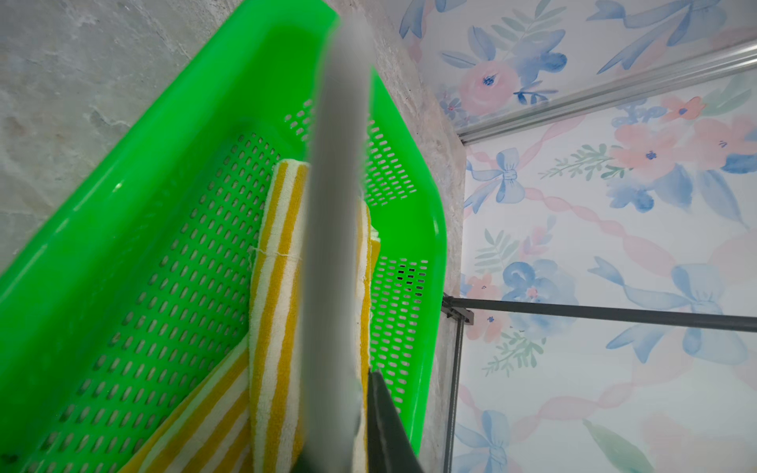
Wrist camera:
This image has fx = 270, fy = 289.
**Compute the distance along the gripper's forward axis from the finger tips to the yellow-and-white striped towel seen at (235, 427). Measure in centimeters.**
~3.5cm

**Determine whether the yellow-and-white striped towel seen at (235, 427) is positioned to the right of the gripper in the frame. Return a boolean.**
False

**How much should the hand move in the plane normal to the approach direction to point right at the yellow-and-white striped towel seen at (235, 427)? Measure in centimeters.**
8.0cm left, then 8.5cm down

